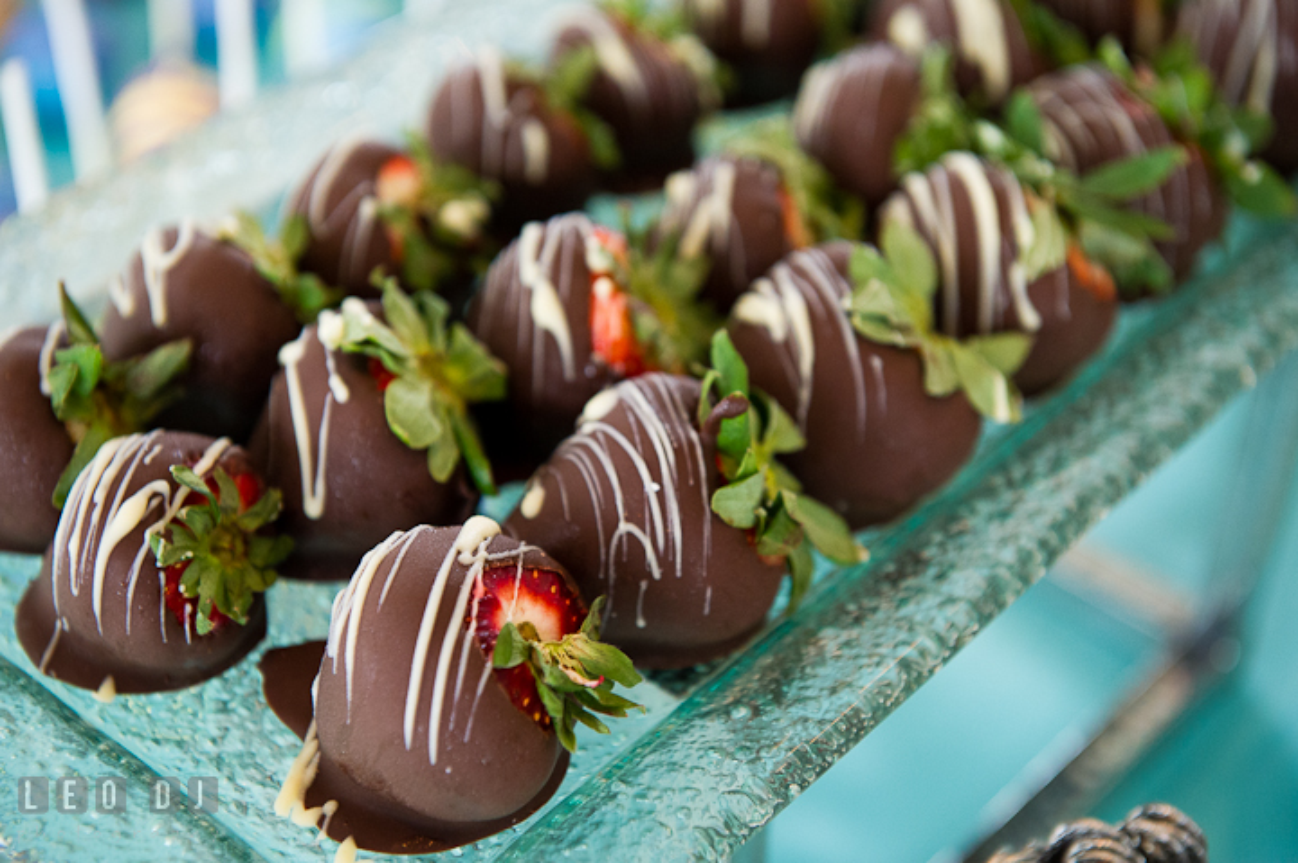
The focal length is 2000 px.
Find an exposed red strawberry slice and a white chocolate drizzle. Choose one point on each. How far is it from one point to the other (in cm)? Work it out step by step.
Exposed red strawberry slice: at (520, 609), depth ≈ 28.8 cm
White chocolate drizzle: at (428, 622), depth ≈ 28.3 cm
Gap in the image plane ≈ 1.3 cm
Depth gap = 28.8 − 28.3 = 0.5 cm
Straight-line distance = √(gap in the image plane² + depth gap²) = √(1.3² + 0.5²) = 1.4 cm
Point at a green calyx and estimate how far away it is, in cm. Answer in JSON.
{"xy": [763, 474], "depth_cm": 30.5}
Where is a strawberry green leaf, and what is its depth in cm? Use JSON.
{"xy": [219, 546], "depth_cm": 30.7}
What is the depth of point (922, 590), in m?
0.334
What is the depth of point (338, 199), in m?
0.371
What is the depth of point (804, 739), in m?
0.306
